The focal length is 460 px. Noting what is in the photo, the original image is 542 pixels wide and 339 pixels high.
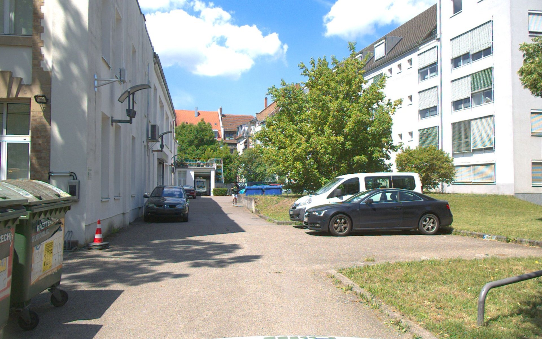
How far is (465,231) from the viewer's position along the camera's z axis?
13944 mm

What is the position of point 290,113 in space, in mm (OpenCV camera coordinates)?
(904, -3005, 26827)

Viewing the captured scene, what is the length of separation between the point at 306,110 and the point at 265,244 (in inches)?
775

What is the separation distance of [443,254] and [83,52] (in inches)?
357

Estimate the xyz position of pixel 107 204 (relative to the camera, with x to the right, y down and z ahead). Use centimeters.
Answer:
(-472, 102, 1282)

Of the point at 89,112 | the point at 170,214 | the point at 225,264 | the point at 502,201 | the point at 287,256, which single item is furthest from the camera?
the point at 502,201

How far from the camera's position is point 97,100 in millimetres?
11514

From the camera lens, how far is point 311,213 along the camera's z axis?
13.7 metres

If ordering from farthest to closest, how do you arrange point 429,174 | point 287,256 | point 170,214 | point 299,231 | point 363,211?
point 429,174
point 170,214
point 299,231
point 363,211
point 287,256

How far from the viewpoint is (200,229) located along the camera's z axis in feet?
51.7

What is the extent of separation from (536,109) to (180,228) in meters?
24.7

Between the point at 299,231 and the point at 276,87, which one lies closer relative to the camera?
the point at 299,231

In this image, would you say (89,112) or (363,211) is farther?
(363,211)

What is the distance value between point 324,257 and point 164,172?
29.7 m

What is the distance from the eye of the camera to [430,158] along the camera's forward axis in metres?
30.1

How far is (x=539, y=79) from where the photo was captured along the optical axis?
15.5 metres

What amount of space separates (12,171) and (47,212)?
7431mm

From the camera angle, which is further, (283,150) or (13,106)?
(283,150)

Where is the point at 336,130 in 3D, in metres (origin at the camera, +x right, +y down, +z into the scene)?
(3.33, -1.87, 24.86)

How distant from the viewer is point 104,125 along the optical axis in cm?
1315

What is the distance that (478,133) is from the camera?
1256 inches

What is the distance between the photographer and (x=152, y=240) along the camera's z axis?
40.1 ft

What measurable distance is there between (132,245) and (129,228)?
4.91 meters
